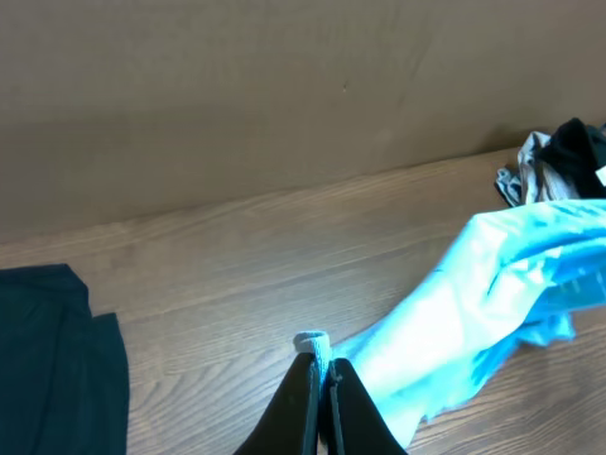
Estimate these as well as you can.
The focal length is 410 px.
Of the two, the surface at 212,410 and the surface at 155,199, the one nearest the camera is the surface at 212,410.
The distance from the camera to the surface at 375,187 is 73.6 cm.
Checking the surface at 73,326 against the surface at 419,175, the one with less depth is the surface at 73,326.
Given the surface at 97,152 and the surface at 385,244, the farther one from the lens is the surface at 385,244.
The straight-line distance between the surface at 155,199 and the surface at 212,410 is 30.4 cm.
